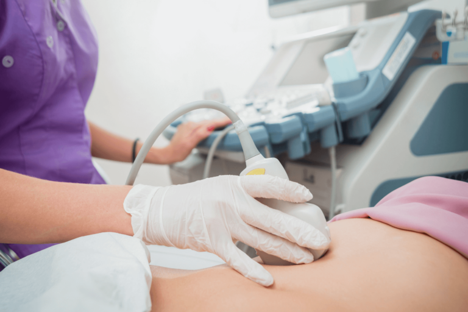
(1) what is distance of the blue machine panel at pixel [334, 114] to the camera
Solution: 64.6 cm
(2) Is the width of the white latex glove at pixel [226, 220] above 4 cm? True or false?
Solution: True
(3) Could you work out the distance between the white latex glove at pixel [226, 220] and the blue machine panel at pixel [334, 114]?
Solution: 33.1 cm
